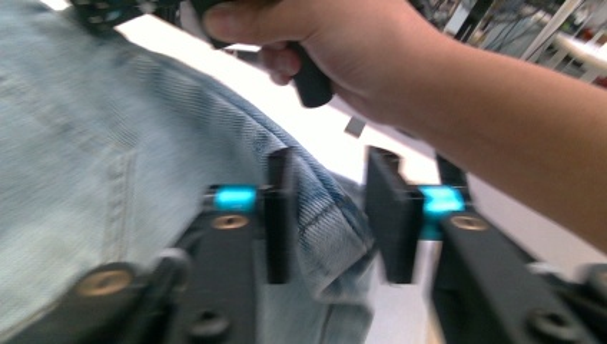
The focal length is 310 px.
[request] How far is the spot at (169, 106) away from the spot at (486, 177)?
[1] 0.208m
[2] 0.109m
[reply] 1
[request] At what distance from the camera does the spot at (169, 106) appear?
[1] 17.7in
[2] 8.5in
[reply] 2
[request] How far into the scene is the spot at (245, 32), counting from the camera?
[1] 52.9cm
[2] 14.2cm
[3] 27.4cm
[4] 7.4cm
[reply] 2
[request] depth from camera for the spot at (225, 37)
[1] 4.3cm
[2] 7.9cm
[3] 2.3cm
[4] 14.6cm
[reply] 4
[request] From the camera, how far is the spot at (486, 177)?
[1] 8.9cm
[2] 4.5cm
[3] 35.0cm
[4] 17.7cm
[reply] 4
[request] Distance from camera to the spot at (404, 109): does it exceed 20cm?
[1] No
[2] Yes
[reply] 1
